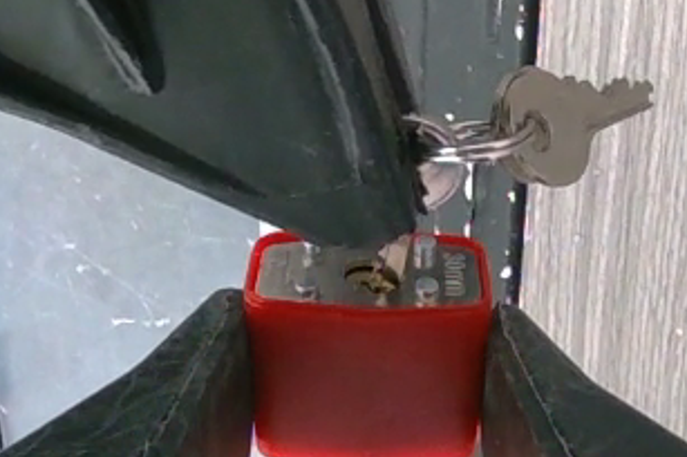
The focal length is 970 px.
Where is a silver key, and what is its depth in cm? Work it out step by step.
Position in the image: (553, 106)
Opposite edges: (563, 185), (577, 81)
Size in the image = sqrt((577 - 563)^2 + (185 - 81)^2) = 105 px
Real size ≈ 1.3 cm
Distance from the camera = focal length * real size / size in the image = 970 * 1.3 / 105 = 12.0 cm
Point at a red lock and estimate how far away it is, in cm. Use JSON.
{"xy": [368, 319], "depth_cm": 12.7}
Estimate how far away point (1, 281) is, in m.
0.609
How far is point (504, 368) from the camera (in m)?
0.114
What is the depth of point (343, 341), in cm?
12.9
